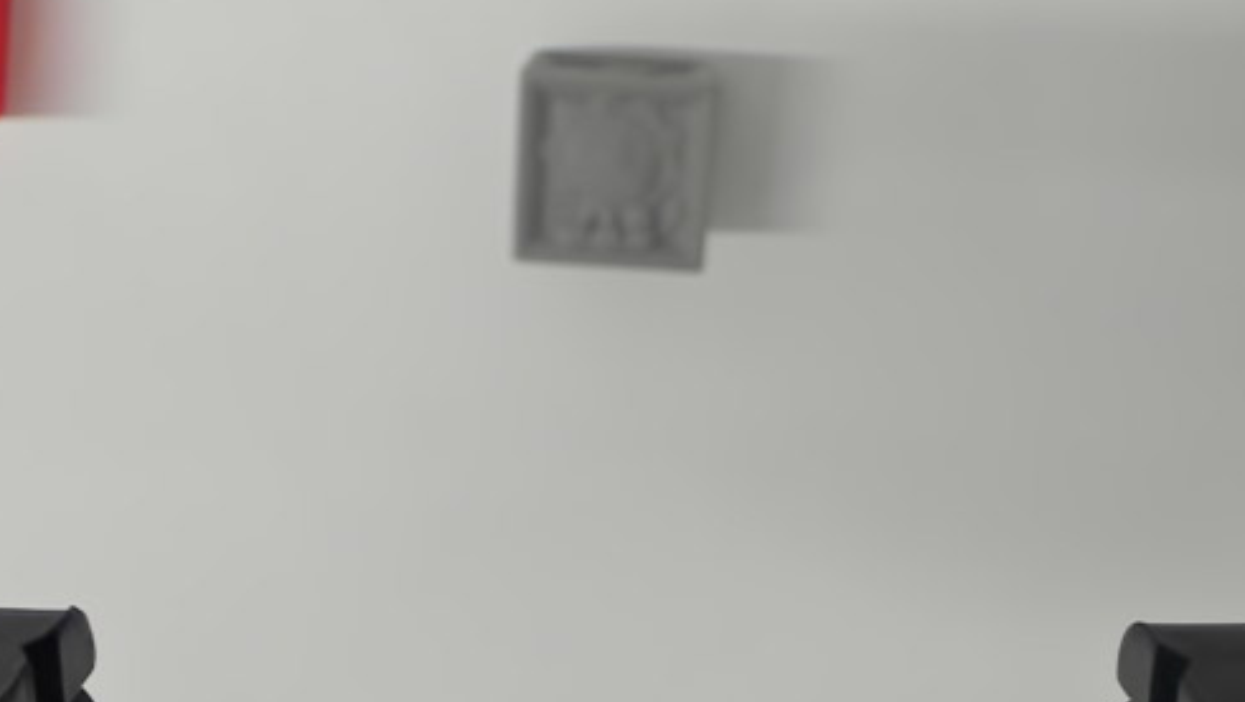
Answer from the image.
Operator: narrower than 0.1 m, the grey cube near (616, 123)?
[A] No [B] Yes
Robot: [B]
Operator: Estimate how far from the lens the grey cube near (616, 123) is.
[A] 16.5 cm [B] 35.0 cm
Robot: [B]
